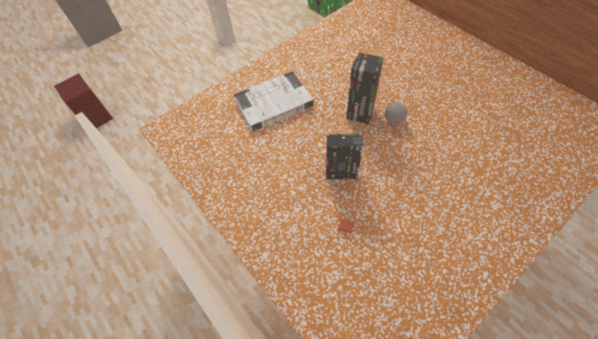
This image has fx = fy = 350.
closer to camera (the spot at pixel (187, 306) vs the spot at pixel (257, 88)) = The spot at pixel (257, 88)
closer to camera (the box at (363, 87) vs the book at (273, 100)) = The box
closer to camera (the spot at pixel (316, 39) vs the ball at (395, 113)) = The ball at (395, 113)
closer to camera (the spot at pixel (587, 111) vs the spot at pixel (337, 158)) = The spot at pixel (337, 158)
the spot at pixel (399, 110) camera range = 102 cm
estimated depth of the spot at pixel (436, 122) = 107 cm
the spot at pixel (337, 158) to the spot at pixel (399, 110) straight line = 28 cm
